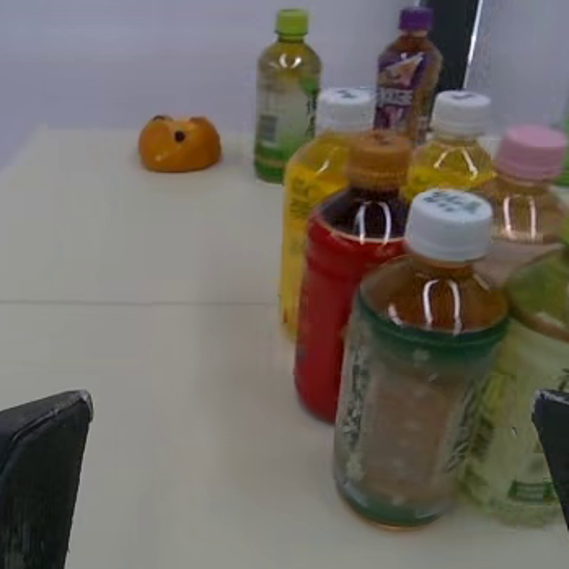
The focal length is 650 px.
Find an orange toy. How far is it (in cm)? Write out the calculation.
Position in the image: (175, 144)
Opposite edges: (139, 144), (219, 144)
Size in the image = 219 - 139 = 80 px
Physical size ≈ 8.2 cm
Depth = focal length · physical size / size in the image = 650 · 8.2 / 80 = 66.6 cm
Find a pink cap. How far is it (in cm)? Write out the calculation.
Position in the image: (533, 152)
Opposite edges: (496, 153), (566, 153)
Size in the image = 566 - 496 = 70 px
Physical size ≈ 3.0 cm
Depth = focal length · physical size / size in the image = 650 · 3.0 / 70 = 27.9 cm
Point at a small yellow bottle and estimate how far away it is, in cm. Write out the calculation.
Position in the image: (315, 176)
Opposite edges: (279, 286), (350, 88)
Size in the image = √((350 - 279)² + (286 - 88)²) = 210 px
Physical size ≈ 12.4 cm
Depth = focal length · physical size / size in the image = 650 · 12.4 / 210 = 38.4 cm
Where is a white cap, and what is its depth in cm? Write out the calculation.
Position in the image: (449, 222)
Opposite edges: (408, 217), (491, 234)
Size in the image = √((491 - 408)² + (234 - 217)²) = 85 px
Physical size ≈ 3.0 cm
Depth = focal length · physical size / size in the image = 650 · 3.0 / 85 = 22.9 cm
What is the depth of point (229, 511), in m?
0.308
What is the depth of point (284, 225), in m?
0.384
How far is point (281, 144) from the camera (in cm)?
61.7
